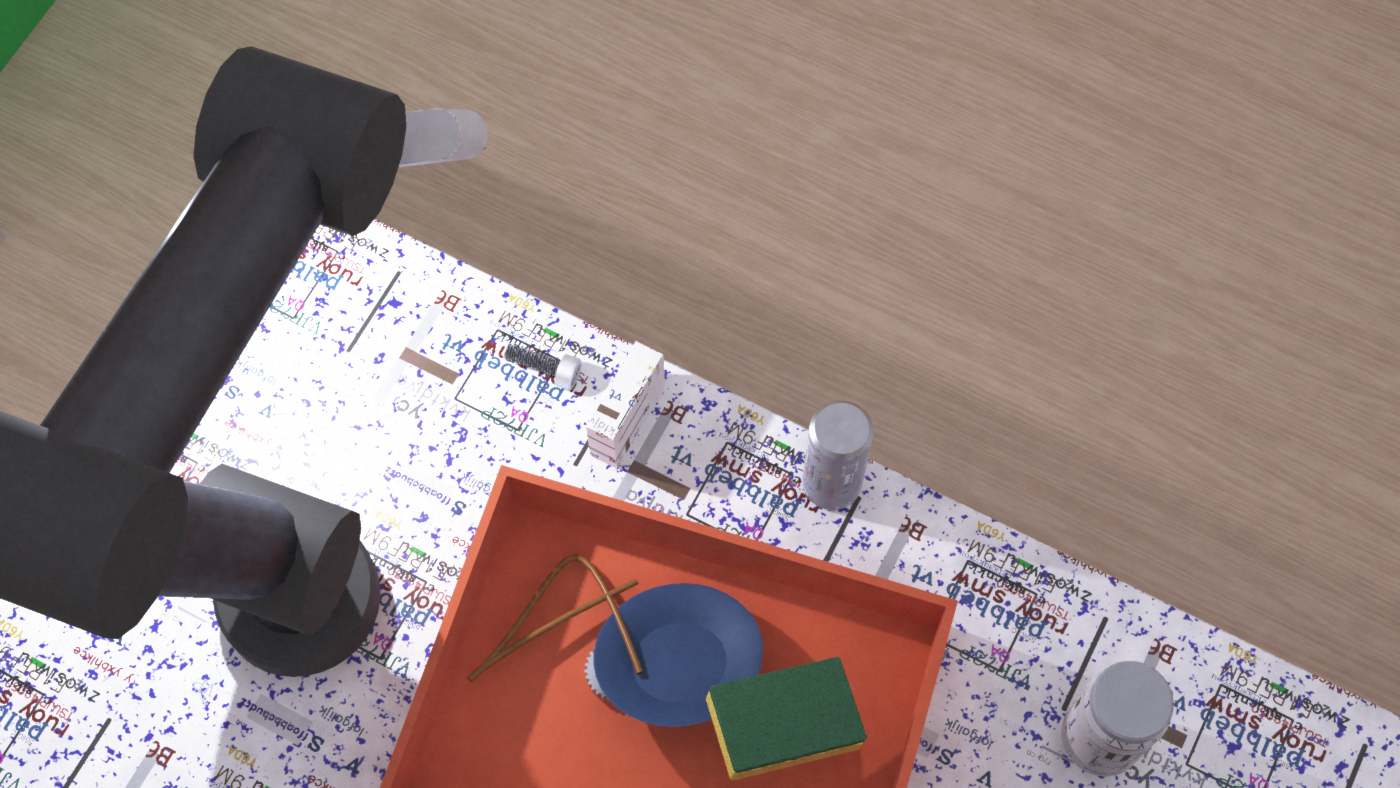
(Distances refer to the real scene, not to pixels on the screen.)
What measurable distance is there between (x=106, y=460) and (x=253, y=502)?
301 mm

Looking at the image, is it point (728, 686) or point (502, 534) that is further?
point (502, 534)

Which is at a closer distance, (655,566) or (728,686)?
(728,686)

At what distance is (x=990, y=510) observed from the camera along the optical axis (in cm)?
253.3

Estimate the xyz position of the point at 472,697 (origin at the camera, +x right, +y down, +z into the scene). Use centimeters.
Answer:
(-19.3, 25.7, 165.7)

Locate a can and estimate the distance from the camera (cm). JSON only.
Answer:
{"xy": [837, 454], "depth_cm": 160.1}

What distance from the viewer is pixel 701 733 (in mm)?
1645

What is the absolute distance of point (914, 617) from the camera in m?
1.67

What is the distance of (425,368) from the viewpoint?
1775 mm

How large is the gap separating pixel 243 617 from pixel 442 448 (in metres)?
0.23

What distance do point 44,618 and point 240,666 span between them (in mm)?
178

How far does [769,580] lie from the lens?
1696mm

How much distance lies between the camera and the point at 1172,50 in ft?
9.17

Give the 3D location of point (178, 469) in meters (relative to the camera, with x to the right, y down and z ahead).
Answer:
(-0.463, 0.067, 1.738)

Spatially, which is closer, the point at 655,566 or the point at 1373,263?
the point at 655,566

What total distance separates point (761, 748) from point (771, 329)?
1139mm

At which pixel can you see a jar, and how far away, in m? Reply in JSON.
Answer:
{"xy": [1117, 718], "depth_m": 1.519}

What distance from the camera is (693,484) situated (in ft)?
5.68

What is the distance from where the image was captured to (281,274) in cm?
131.3
